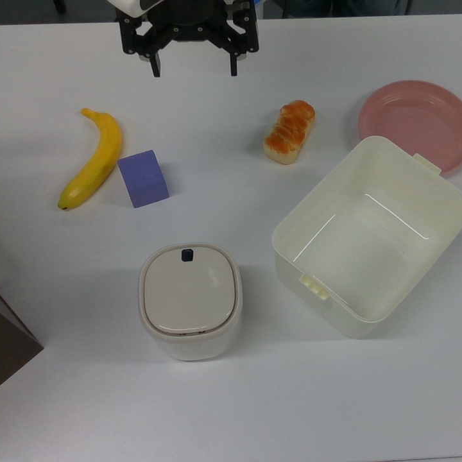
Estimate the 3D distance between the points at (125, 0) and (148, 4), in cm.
2.4
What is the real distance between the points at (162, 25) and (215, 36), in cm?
5.8
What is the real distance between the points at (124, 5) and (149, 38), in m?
0.17
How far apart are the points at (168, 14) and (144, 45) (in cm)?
9.3
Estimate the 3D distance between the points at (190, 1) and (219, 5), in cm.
4.5
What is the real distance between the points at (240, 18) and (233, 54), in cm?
5.5
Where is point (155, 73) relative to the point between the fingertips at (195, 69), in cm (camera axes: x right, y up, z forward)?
-4.6, -0.8, -1.3
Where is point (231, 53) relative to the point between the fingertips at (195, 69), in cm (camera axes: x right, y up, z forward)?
4.7, 0.6, -4.4
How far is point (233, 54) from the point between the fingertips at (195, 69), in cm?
6.5
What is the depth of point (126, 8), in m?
0.49
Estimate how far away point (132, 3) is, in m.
0.49
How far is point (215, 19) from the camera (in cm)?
60.2
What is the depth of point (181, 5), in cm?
54.7
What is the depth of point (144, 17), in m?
0.60
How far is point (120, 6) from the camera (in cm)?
49.3
